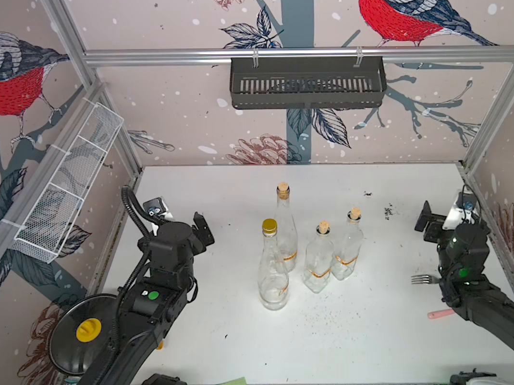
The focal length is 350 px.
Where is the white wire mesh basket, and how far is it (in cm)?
(40, 238), 72.8 cm
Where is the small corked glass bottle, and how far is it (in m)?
(317, 273), 0.850 m
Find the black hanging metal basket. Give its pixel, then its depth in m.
(256, 83), 0.952 m
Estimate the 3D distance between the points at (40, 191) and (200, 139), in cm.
56.0
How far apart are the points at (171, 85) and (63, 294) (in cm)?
64.3
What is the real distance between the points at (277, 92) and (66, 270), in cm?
76.0
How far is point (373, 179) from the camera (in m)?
1.22
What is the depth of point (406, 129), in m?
1.16
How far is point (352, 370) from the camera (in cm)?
82.3
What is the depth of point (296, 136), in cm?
119.8
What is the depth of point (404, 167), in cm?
124.4
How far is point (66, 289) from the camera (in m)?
0.91
